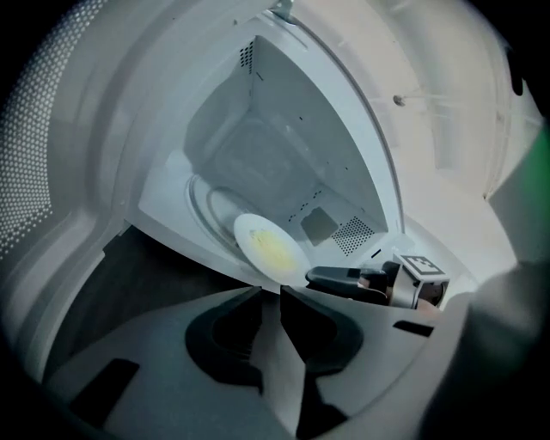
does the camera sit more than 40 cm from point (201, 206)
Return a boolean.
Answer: False
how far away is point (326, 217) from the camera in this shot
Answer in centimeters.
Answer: 30.2 cm
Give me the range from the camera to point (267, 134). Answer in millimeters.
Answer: 293 mm
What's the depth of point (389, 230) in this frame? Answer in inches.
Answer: 6.9 in
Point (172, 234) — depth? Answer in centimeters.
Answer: 12.1 cm
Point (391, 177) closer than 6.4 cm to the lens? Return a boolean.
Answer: False
